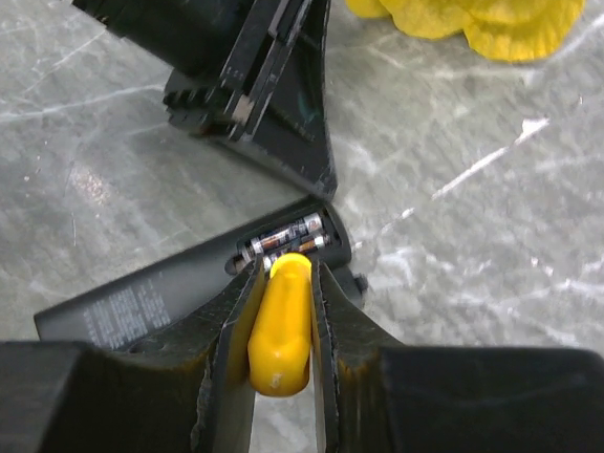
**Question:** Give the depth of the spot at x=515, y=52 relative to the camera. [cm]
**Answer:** roughly 27.7 cm

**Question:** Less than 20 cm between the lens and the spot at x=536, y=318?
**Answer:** no

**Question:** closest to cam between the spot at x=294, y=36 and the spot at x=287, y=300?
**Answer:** the spot at x=287, y=300

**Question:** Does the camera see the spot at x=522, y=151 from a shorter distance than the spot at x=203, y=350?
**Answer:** no

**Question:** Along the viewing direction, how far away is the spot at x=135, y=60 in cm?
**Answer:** roughly 27.8 cm

